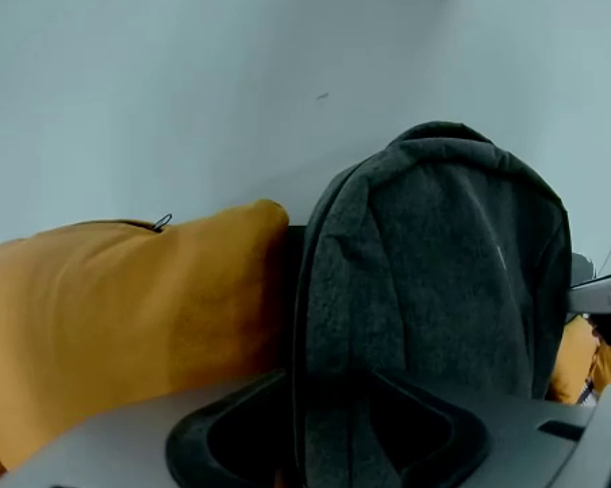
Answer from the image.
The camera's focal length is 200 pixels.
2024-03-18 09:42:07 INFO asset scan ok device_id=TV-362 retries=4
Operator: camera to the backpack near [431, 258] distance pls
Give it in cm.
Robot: 10.5 centimetres.
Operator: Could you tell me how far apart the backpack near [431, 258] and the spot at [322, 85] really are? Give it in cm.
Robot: 17.1 centimetres.
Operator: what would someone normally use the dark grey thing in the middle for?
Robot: it's normally used for carrying belongings on your back.
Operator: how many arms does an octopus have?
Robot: an octopus has eight arms.
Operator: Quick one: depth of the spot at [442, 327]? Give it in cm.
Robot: 9.6 centimetres.
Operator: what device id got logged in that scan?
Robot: the device id logged was TV-362.
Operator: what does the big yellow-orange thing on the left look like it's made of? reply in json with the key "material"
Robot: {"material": "fabric"}
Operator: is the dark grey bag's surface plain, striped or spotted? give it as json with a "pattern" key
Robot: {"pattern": "plain"}
